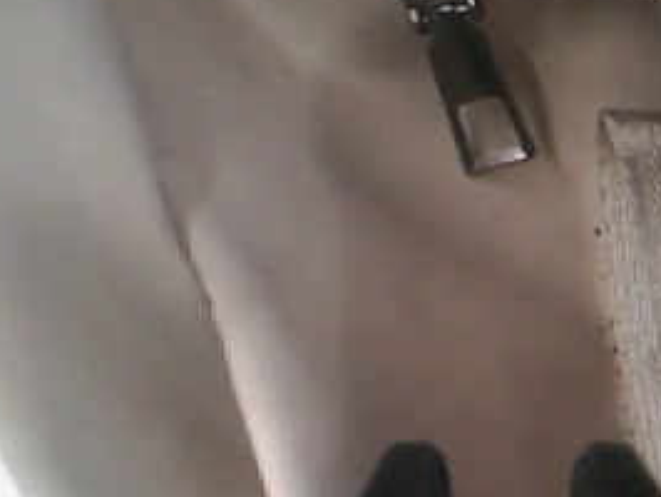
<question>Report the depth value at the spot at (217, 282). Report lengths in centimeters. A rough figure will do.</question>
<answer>Somewhere near 13 cm.</answer>
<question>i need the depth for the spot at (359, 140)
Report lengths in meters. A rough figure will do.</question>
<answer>0.15 m, roughly.</answer>
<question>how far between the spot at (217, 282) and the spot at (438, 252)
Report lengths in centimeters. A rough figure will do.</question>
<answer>They're about 3 cm apart.</answer>
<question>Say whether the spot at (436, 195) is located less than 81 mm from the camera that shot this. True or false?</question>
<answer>False</answer>
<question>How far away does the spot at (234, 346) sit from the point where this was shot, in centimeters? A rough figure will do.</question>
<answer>Estimated at 13 cm.</answer>
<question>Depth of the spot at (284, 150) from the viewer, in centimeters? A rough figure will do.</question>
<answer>14 cm.</answer>
